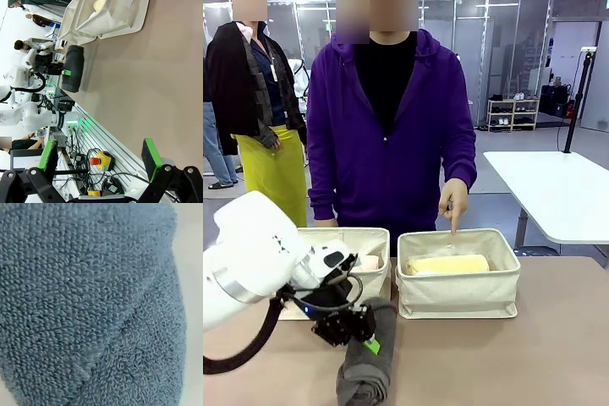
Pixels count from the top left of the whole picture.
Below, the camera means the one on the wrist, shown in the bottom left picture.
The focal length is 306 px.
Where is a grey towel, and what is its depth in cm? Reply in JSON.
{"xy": [86, 336], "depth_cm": 10.2}
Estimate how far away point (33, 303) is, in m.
0.10
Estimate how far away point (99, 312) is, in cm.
10.0
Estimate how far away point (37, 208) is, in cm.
8.9
